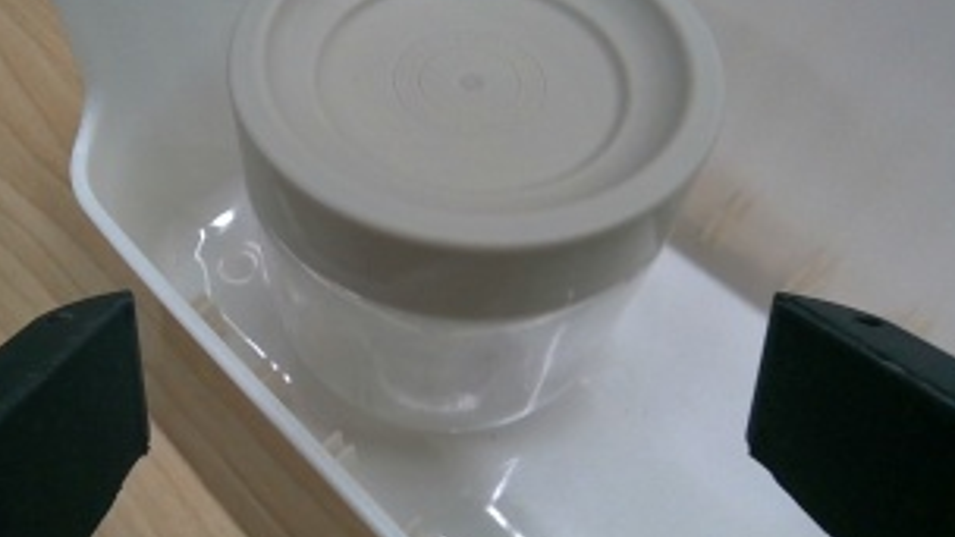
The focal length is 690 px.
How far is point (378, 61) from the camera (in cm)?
11.6
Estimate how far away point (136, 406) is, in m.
0.09
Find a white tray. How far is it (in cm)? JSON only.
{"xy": [595, 529], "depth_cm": 15.5}
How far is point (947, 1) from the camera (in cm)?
13.1
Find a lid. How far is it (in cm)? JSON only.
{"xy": [475, 61], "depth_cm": 11.6}
